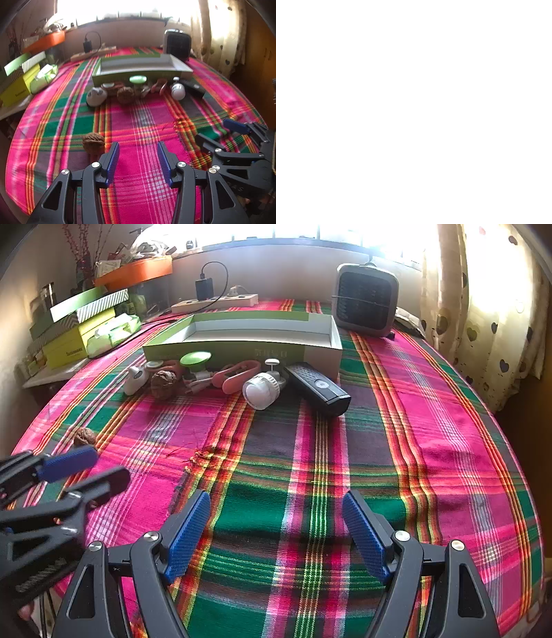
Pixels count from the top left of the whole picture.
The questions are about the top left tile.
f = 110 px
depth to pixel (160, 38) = 55.9 cm
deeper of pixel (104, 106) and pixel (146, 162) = Pixel (104, 106)
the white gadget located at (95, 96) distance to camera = 18.0 cm
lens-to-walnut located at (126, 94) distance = 17.4 cm
